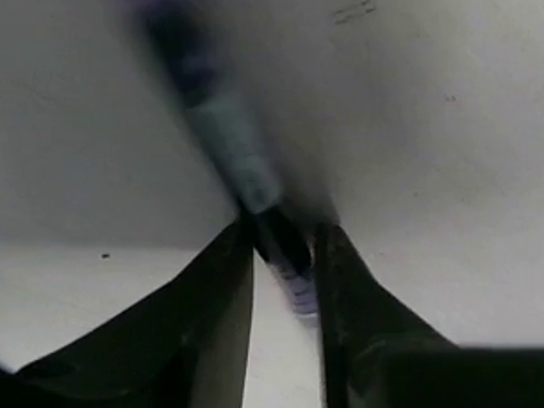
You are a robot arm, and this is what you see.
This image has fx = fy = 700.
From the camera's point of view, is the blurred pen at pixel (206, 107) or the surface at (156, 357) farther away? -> The blurred pen at pixel (206, 107)
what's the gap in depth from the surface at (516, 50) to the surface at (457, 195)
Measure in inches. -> 1.3 in
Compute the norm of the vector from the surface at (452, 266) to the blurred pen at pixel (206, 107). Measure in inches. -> 3.1 in
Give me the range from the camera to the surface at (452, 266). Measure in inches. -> 6.4 in
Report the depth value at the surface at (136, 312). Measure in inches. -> 3.8 in
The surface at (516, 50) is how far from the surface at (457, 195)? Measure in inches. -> 1.6 in
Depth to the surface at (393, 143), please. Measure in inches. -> 4.8 in
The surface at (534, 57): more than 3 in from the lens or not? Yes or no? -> Yes
